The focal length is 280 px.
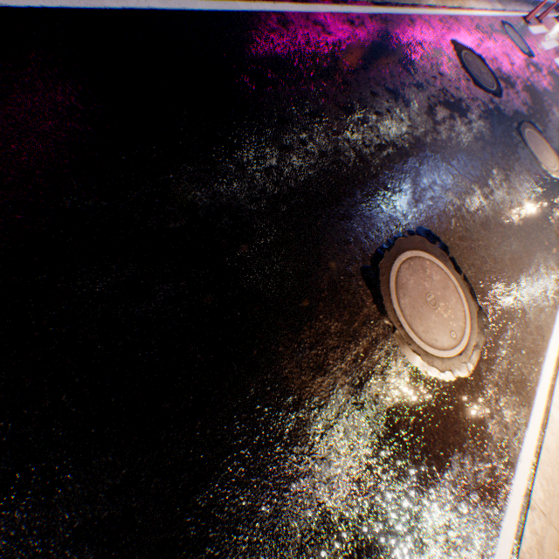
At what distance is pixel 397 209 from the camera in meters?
2.94

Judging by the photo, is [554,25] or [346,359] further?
[554,25]

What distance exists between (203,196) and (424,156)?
3.01 m

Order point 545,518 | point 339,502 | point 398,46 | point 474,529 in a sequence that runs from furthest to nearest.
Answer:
point 398,46 > point 545,518 > point 474,529 > point 339,502

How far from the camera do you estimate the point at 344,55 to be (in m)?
3.59

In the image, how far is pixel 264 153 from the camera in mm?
2395

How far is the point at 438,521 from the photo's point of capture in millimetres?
1912

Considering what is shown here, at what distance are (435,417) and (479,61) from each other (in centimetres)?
760

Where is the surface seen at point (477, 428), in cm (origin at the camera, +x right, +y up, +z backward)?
(167, -125, -235)

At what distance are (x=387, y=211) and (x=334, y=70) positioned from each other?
1939 mm

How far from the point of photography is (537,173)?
17.0ft

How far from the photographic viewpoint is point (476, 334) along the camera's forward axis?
9.12 ft

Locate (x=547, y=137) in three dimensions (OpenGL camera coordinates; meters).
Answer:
(6.00, 3.18, -6.26)

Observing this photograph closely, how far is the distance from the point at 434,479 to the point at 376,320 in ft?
3.85

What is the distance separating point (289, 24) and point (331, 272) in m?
3.13

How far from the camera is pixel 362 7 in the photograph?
4363 millimetres

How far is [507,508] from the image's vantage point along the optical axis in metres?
2.20

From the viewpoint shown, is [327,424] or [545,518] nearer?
[327,424]

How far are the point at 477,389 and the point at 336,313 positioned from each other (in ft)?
5.16

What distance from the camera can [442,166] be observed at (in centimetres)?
369

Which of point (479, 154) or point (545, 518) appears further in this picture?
point (479, 154)

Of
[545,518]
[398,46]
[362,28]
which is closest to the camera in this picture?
[545,518]

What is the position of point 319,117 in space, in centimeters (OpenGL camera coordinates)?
(41, 168, -290)
